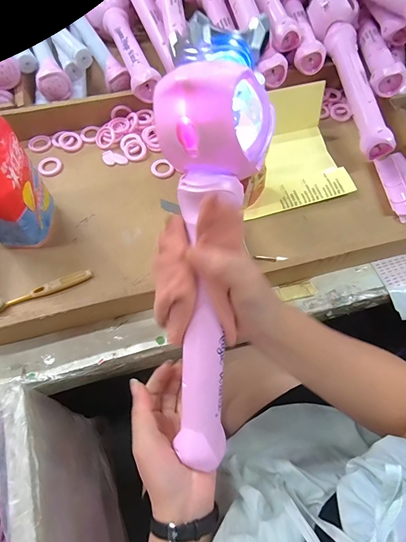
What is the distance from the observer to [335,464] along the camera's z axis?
0.36m

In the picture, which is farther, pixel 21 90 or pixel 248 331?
pixel 21 90

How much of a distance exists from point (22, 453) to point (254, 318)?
27.3 centimetres

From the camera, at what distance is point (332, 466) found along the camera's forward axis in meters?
0.35

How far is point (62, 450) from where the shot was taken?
16.83 inches

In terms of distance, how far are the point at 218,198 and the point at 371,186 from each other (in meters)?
0.39

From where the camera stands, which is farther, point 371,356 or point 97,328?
point 97,328

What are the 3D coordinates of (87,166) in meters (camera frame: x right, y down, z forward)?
(-0.189, -0.171, 0.546)

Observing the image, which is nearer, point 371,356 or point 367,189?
point 371,356

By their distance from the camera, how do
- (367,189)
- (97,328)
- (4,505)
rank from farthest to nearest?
1. (367,189)
2. (97,328)
3. (4,505)

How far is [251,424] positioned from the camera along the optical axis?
422 millimetres

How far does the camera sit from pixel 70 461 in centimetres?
44.7

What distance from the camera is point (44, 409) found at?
40.4 cm

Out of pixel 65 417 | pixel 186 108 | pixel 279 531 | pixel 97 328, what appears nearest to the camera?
pixel 186 108

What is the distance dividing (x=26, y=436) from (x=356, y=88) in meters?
0.66

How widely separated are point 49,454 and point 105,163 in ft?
1.39

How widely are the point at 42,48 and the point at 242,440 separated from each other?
71.0 cm

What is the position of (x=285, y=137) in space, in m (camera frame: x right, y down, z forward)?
(0.143, -0.230, 0.575)

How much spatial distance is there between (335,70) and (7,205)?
573 mm

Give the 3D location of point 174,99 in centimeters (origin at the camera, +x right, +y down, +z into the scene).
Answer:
(-1.9, -11.3, 22.1)

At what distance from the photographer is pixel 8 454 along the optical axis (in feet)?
1.10

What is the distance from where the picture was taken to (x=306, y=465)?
0.35 metres

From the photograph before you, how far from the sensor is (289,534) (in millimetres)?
241
